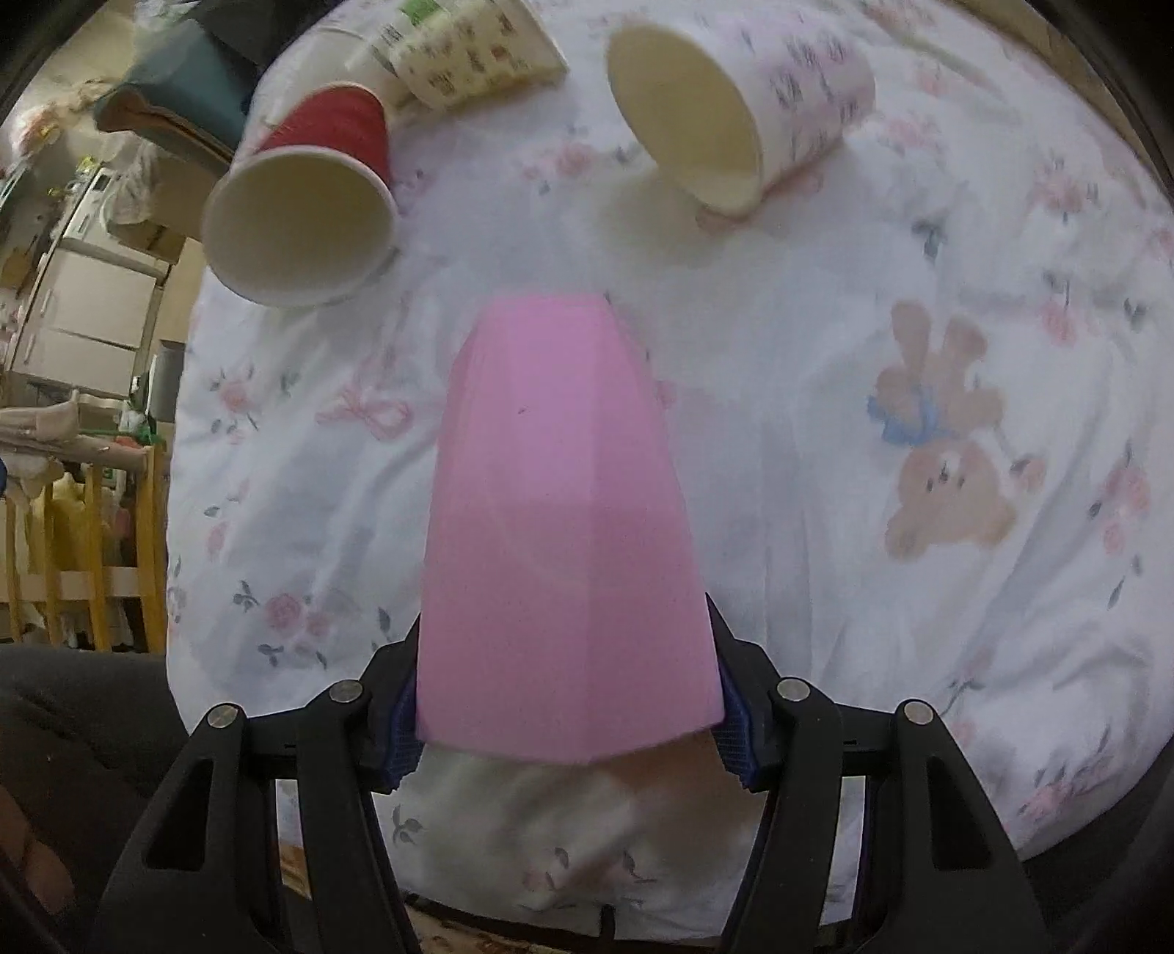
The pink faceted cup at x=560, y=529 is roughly 2.1 in across.
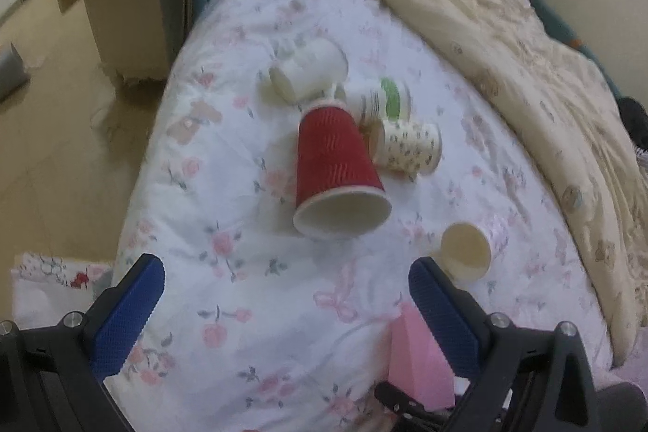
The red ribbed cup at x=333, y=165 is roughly 2.9 in across.
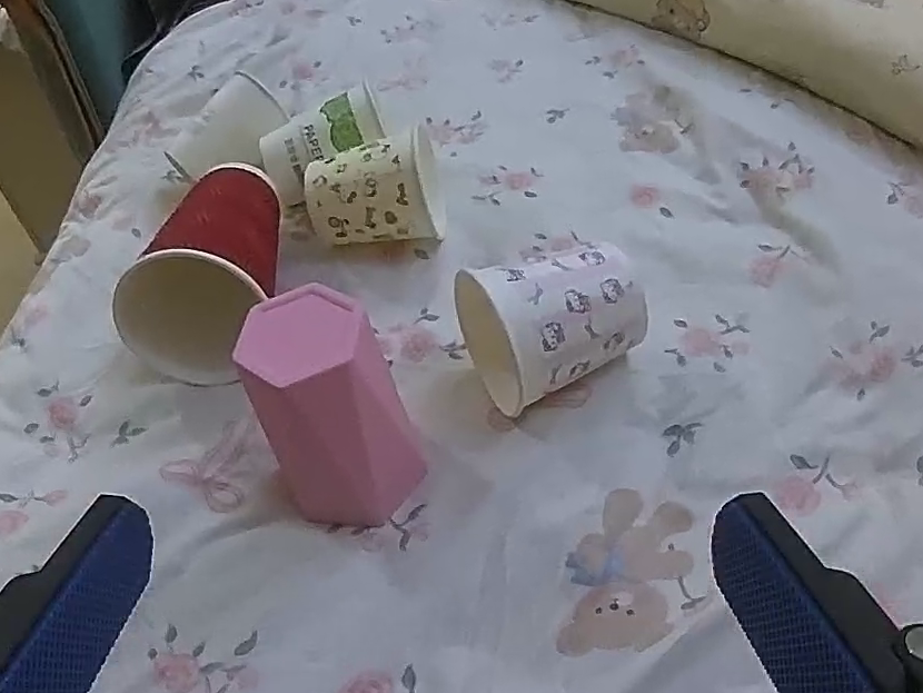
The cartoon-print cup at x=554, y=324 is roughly 2.3 in across.
